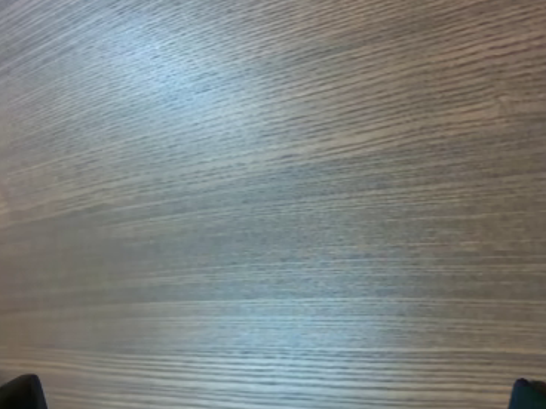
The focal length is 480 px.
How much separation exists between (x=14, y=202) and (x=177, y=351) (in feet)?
0.57

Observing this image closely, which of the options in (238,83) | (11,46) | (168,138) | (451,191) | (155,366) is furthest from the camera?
(155,366)

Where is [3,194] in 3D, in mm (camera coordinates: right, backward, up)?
(-213, -386, 7)

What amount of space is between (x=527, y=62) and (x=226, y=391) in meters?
0.29

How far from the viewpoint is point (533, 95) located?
0.21m

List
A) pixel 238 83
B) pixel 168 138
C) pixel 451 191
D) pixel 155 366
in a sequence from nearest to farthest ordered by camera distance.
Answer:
pixel 451 191, pixel 238 83, pixel 168 138, pixel 155 366

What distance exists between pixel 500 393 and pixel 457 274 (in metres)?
0.08

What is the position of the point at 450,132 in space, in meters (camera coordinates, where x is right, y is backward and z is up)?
(0.084, -0.226, 0.034)

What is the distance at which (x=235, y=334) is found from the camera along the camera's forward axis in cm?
33.0

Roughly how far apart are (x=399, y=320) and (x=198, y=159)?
0.15m

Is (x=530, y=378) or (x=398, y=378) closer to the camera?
(x=530, y=378)

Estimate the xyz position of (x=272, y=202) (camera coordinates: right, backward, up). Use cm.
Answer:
(0.0, -28.1, 0.1)

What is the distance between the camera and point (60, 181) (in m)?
0.35

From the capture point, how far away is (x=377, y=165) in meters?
0.25

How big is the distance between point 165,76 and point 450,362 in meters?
0.23

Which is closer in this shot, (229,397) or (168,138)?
(168,138)

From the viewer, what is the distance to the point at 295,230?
28.1cm

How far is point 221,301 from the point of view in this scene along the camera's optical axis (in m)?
0.33

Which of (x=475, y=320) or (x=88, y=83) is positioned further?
(x=88, y=83)

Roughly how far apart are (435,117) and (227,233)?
142 millimetres

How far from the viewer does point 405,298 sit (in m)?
0.27

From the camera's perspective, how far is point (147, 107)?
0.30 m

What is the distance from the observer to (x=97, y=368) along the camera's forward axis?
0.41m
